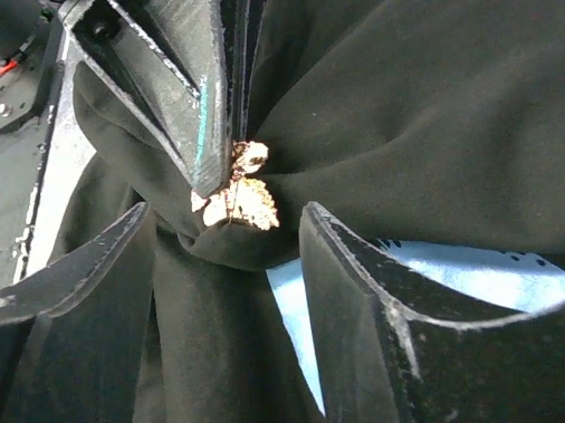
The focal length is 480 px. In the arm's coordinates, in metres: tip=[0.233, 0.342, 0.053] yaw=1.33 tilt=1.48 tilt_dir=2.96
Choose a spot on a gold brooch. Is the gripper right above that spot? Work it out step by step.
Gold brooch: at (242, 202)
Where the gripper would land: (264, 236)
Gap right in the image ≈ -0.004 m
Gap up in the image ≈ 0.010 m
Image right, in the arm's axes = (cos(yaw), sin(yaw)) = (cos(1.33), sin(1.33)) = (0.238, 0.971)
Image up, in the arm's axes = (-sin(yaw), cos(yaw)) = (-0.971, 0.238)
Move = gap right × image right + gap up × image up = -0.004 × (0.238, 0.971) + 0.010 × (-0.971, 0.238) = (-0.011, -0.002) m
New position = tip + move = (0.233, 0.342) + (-0.011, -0.002) = (0.222, 0.340) m
Distance to move = √((-0.011)² + (-0.002)²) = 0.011 m
Lined up (within 0.02 m)? 0.011 < 0.02, so yes
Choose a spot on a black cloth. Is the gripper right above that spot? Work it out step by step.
Black cloth: at (479, 82)
Where the gripper would land: (264, 236)
Gap right in the image ≈ 0.079 m
Gap up in the image ≈ 0.049 m
Image right, in the arm's axes = (cos(yaw), sin(yaw)) = (cos(1.33), sin(1.33)) = (0.238, 0.971)
Image up, in the arm's axes = (-sin(yaw), cos(yaw)) = (-0.971, 0.238)
Move = gap right × image right + gap up × image up = 0.079 × (0.238, 0.971) + 0.049 × (-0.971, 0.238) = (-0.029, 0.088) m
New position = tip + move = (0.233, 0.342) + (-0.029, 0.088) = (0.204, 0.430) m
Distance to move = √((-0.029)² + 0.088²) = 0.093 m
Lined up (within 0.02 m)? 0.093 ≥ 0.02, so no
